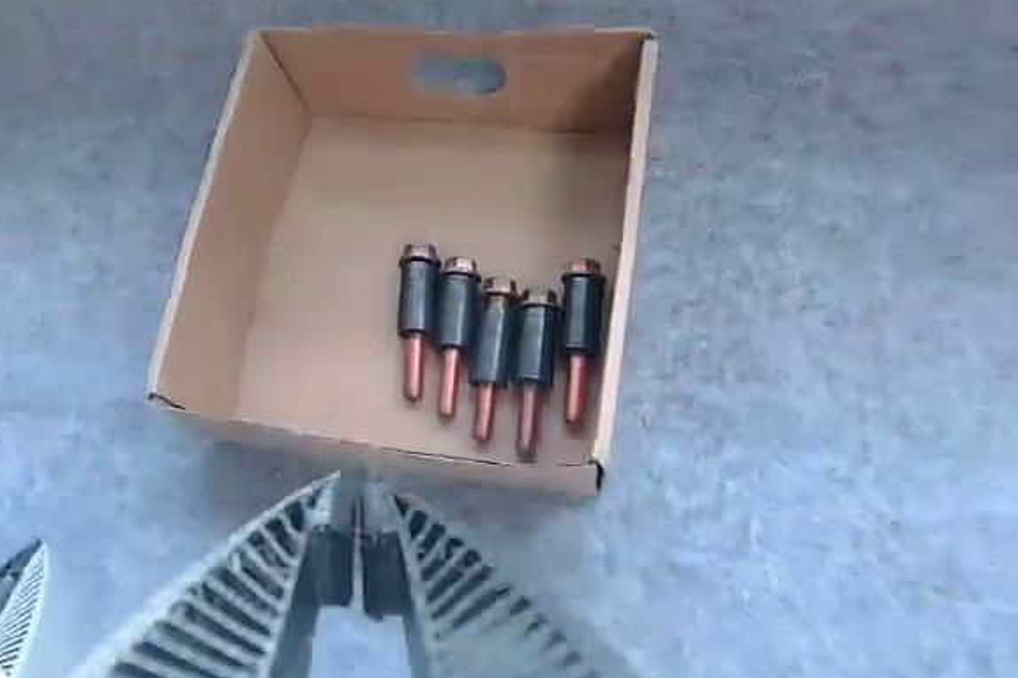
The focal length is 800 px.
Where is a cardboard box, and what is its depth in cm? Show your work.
Position in the image: (209, 285)
Edge pixels: (373, 465), (428, 32)
Size in pixels = sqrt((428 - 373)^2 + (465 - 32)^2) = 436 px
Actual size ≈ 19.6 cm
Depth = focal length * actual size / size in pixels = 800 * 19.6 / 436 = 36.0 cm
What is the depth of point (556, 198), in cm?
39.3
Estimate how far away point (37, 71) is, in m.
0.511
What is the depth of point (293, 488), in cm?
37.7
